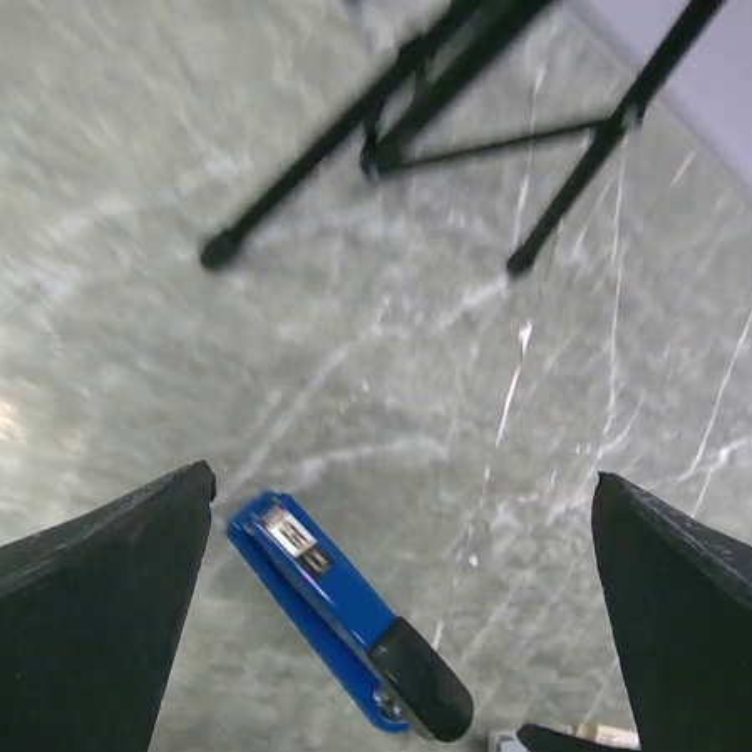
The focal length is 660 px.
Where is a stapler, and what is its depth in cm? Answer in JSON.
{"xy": [404, 687], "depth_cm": 30.4}
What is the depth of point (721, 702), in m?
0.08
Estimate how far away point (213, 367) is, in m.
0.34
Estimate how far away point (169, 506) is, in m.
0.12
